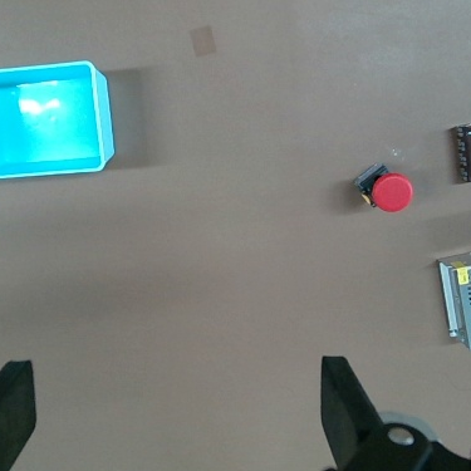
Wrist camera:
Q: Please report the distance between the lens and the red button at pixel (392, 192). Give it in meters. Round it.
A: Roughly 0.48 meters.
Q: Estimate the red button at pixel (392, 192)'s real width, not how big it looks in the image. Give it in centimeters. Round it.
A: I'd say 4 centimeters.
